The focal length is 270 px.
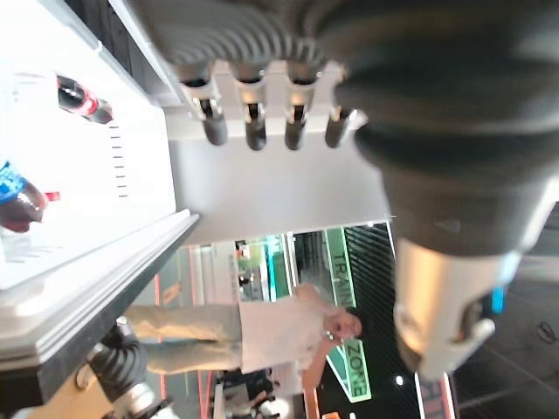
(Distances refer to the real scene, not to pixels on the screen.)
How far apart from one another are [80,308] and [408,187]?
0.752 feet

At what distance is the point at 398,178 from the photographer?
0.065 meters

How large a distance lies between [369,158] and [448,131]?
20mm

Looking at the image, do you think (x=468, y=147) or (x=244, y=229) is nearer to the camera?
(x=468, y=147)

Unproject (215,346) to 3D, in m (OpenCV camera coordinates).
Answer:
(-0.324, 0.570, 1.269)

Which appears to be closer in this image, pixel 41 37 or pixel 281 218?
pixel 41 37

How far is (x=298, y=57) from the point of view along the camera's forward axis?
3.19 inches

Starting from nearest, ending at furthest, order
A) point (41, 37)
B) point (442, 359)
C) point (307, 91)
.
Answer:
point (442, 359) → point (307, 91) → point (41, 37)

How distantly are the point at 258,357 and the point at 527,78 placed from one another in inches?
54.48

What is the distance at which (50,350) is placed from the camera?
15.6cm

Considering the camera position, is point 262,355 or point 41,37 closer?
point 41,37

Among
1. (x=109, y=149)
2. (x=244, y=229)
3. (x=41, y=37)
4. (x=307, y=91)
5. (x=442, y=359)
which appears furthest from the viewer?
(x=244, y=229)

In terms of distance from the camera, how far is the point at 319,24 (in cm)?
5.9

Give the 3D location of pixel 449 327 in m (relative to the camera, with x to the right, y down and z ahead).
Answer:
(0.053, 0.034, 0.089)

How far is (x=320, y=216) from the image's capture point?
0.818 meters

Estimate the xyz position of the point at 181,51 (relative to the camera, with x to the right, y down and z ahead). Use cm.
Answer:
(-2.9, -4.9, 7.7)

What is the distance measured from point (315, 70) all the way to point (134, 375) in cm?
37.6

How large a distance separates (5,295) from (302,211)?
2.248 ft

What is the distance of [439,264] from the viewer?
75mm

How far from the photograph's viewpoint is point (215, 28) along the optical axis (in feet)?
0.224

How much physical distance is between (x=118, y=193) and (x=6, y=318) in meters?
0.374

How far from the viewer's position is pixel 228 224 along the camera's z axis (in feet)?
2.579

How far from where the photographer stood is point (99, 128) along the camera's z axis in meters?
0.446
